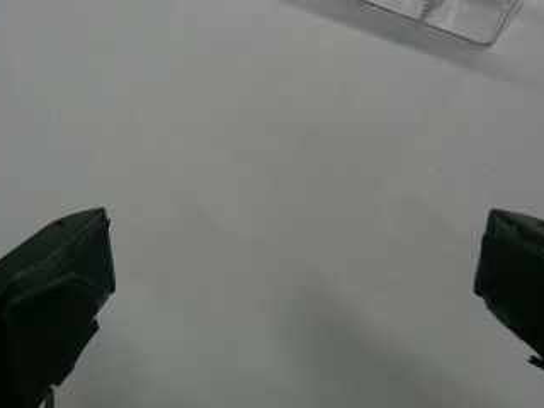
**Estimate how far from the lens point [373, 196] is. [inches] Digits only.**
6.9

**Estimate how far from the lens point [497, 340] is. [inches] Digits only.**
5.7

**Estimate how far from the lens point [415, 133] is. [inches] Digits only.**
7.6

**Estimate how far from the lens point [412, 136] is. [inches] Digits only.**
7.5

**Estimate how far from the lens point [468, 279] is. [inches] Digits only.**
6.1

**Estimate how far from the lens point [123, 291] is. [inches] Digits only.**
6.2

